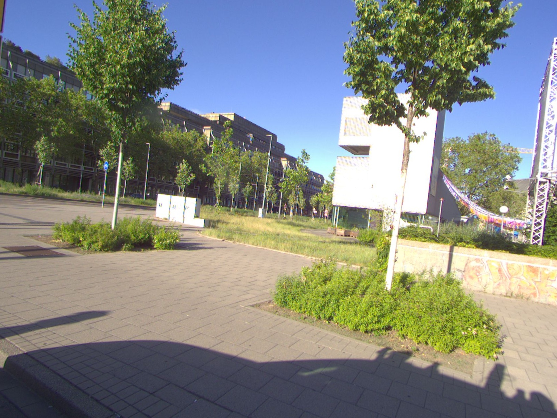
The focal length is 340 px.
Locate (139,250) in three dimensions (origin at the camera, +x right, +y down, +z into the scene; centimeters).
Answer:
(-330, 96, 839)

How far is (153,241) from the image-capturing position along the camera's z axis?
28.9ft

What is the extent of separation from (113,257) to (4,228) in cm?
500

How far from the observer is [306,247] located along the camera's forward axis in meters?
11.7

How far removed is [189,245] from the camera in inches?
398

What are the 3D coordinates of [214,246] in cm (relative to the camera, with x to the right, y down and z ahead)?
(-186, 108, 1028)

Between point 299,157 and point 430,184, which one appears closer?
point 430,184

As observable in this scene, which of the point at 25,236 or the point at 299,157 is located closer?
the point at 25,236

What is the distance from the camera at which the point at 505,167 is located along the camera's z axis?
2489 inches

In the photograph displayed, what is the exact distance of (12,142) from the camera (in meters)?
58.1

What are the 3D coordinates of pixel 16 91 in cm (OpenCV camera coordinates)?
(-3538, -1531, 4944)

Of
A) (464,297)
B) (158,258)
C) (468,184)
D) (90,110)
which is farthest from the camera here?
(468,184)

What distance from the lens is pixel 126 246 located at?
8073mm

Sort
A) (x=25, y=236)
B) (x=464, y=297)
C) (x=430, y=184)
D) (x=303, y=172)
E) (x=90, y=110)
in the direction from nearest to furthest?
(x=464, y=297), (x=25, y=236), (x=430, y=184), (x=303, y=172), (x=90, y=110)

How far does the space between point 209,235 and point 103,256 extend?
5655 mm

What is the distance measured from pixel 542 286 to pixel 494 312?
7.59 ft

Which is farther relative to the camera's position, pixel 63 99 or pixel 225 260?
pixel 63 99

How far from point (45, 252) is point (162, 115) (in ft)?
14.3

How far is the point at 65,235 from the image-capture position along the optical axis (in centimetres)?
835

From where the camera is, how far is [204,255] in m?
8.63

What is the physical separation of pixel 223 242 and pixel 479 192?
6532 centimetres

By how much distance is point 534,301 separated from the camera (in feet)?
23.2

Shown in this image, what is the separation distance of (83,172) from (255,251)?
2708 inches
